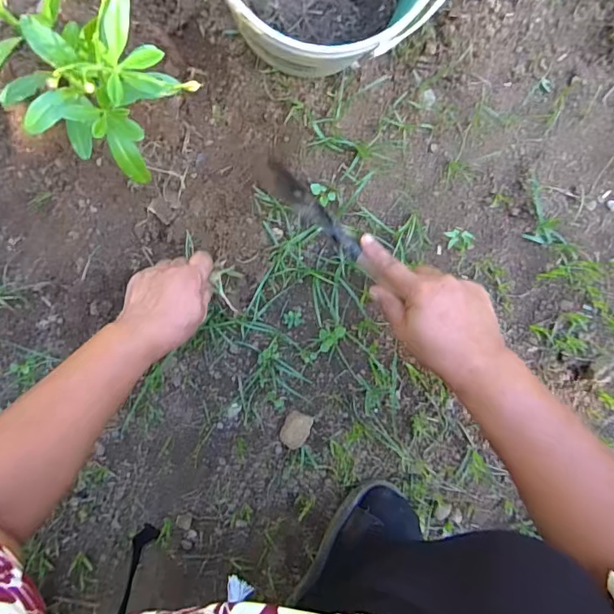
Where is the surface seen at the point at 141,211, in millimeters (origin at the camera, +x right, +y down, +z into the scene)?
(-195, -113, 558)

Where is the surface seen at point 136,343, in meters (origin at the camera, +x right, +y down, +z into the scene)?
(-0.154, 0.033, 0.428)

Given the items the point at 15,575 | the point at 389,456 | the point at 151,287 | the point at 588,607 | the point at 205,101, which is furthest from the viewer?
the point at 389,456

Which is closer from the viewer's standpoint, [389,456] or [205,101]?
[205,101]

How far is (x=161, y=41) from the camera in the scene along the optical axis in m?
0.499

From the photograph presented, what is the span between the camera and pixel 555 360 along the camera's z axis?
0.567 m

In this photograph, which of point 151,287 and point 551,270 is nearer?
point 151,287

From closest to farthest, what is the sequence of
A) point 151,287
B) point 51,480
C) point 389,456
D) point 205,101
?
1. point 51,480
2. point 151,287
3. point 205,101
4. point 389,456

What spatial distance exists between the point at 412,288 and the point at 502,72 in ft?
0.986

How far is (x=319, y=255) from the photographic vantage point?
56.4 centimetres

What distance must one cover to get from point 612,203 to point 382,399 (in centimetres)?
34.2

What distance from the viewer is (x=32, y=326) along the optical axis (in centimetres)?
59.2

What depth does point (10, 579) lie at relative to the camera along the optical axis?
252 mm

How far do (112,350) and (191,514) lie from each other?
11.78 inches

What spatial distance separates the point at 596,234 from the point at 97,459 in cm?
66.0

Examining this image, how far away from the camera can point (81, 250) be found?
56.0cm

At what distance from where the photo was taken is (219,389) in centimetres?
59.4

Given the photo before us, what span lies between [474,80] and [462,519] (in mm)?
518

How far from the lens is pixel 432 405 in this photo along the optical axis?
1.887 feet

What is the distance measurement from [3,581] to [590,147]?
2.122 ft

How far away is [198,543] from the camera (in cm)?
61.1

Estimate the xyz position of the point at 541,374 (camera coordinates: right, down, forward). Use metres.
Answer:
(0.275, 0.079, 0.572)

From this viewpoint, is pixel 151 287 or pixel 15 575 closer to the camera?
pixel 15 575
